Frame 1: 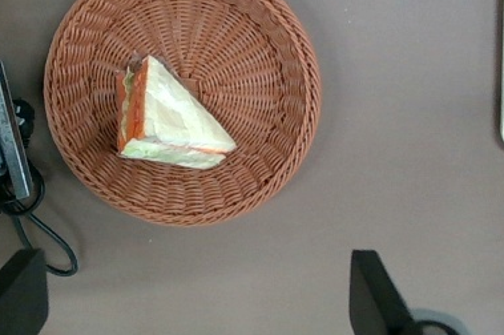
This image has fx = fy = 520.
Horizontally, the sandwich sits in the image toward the left.
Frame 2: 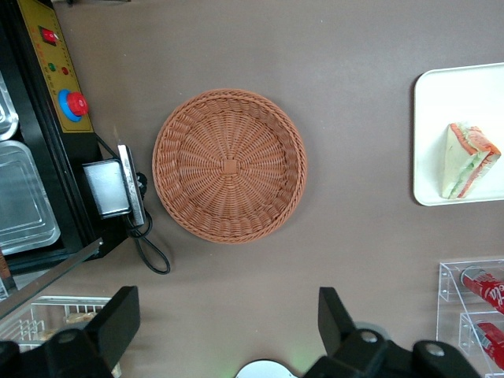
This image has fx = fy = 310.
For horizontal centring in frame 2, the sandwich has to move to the left.
